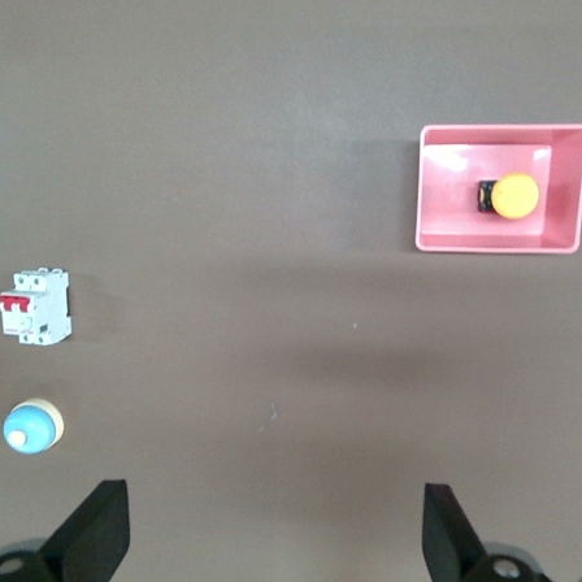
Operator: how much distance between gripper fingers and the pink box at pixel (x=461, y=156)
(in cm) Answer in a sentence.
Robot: Measured at the fingertips, my distance to the pink box at pixel (x=461, y=156) is 43.1cm.
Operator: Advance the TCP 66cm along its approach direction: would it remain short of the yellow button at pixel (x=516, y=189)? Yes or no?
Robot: No.
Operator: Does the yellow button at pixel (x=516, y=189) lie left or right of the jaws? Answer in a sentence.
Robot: To grasp the yellow button at pixel (x=516, y=189), the jaws have to slide right.
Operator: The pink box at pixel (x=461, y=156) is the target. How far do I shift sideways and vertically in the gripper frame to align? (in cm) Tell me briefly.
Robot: You'd move 16.2cm to the right and 17.6cm up.
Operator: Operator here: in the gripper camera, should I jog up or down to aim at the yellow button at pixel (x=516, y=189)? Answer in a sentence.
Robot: In image space, the end effector points at the yellow button at pixel (x=516, y=189) after moving up.
